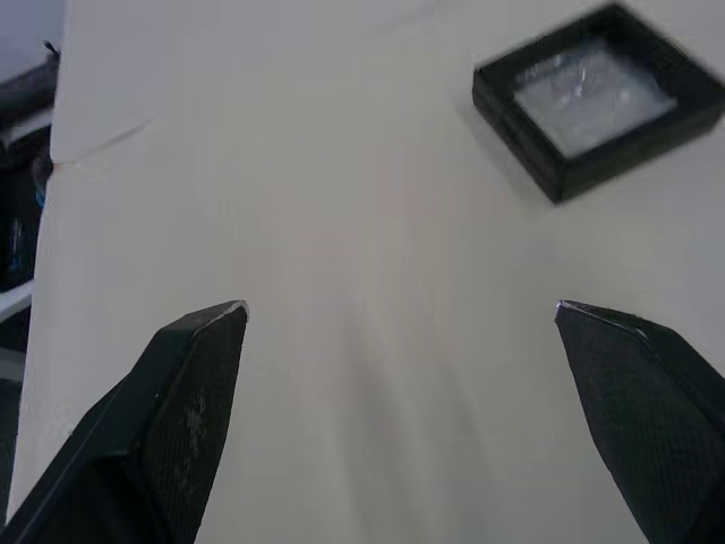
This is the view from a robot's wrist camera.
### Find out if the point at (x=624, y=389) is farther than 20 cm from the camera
No

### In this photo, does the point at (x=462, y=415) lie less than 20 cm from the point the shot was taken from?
Yes

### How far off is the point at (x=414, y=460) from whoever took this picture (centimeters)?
Approximately 15.2 cm

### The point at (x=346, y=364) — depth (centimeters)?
Approximately 17.5 cm

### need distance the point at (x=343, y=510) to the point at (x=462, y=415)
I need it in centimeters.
Approximately 5.1 cm

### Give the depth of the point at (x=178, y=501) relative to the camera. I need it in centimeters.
Approximately 6.3 cm

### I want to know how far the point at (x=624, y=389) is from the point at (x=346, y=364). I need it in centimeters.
Approximately 11.3 cm

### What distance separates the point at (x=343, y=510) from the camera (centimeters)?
Approximately 14.9 cm

